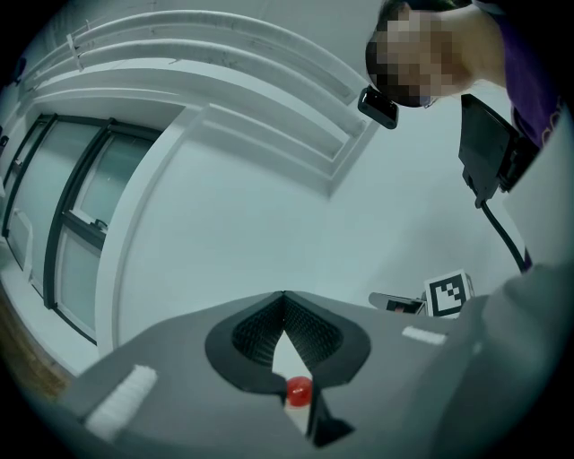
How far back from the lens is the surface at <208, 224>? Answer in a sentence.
The depth is 51.5cm.
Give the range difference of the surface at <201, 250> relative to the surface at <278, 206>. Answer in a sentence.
My estimate is -18.1cm.
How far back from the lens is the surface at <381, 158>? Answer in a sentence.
It's 53.9cm away.
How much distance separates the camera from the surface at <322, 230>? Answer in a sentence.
I'd say 76.2cm.
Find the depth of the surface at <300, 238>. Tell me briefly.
Roughly 68.9cm from the viewpoint.
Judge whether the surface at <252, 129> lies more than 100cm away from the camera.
No.
